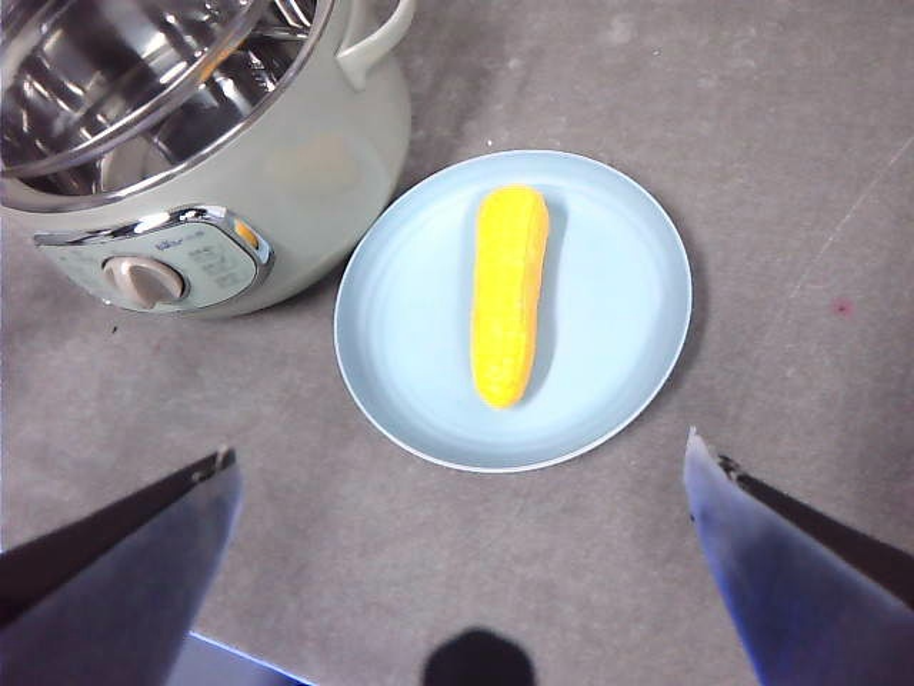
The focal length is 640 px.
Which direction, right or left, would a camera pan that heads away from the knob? right
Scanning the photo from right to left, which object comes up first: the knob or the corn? the corn
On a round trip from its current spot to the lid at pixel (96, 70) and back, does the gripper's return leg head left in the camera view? no
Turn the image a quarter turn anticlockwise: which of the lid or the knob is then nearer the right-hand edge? the knob
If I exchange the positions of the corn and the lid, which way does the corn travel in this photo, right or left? left
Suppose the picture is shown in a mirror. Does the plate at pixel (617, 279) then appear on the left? yes
